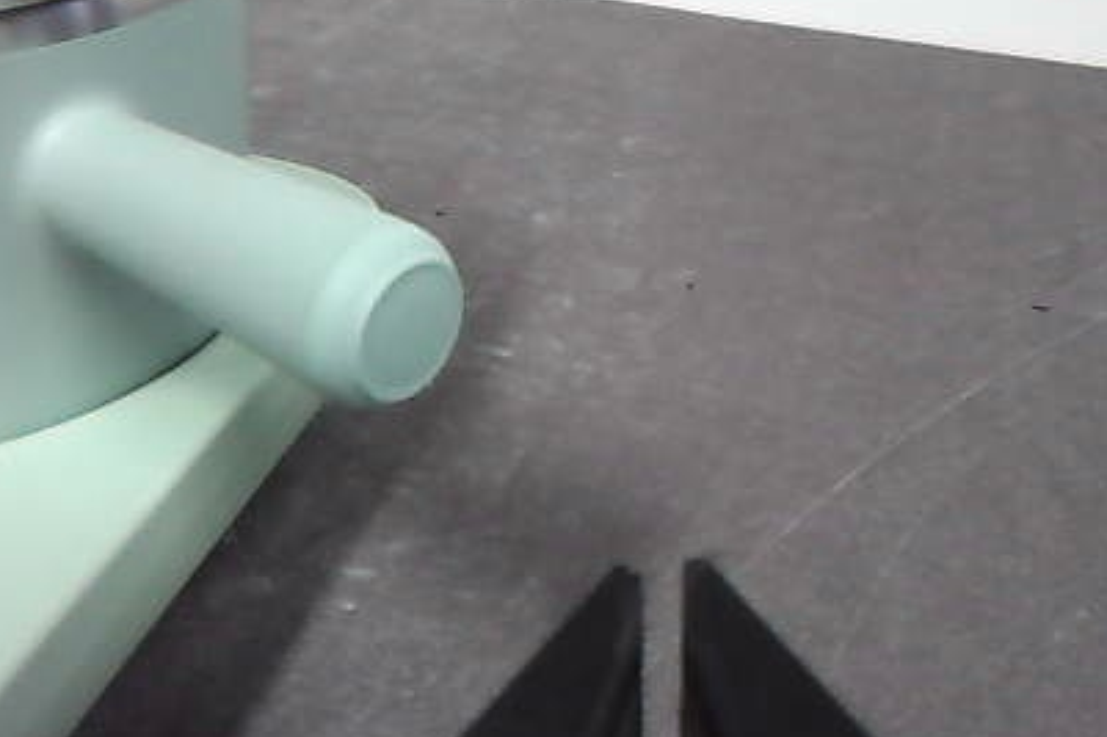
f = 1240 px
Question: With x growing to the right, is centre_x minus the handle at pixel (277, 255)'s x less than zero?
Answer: no

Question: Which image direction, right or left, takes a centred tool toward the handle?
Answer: left

